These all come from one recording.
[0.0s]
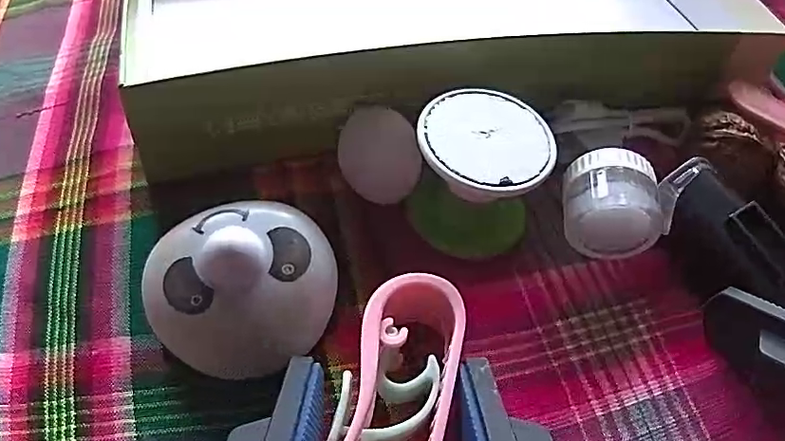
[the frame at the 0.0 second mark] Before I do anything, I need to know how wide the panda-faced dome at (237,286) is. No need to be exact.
Approximately 0.05 m
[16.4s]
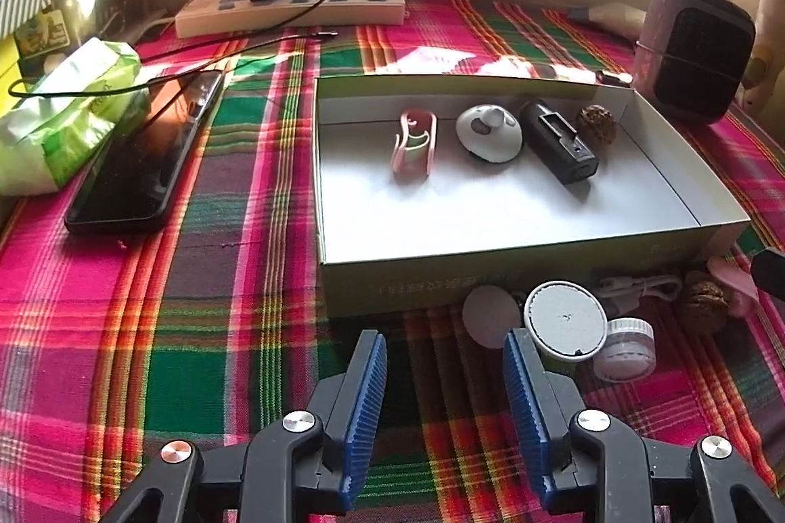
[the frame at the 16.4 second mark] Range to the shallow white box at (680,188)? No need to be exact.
Approximately 0.26 m
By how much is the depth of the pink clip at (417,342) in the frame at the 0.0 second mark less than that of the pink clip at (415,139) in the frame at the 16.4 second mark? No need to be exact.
0.10 m
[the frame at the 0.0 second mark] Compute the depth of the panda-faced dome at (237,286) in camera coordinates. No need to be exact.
Approximately 0.12 m
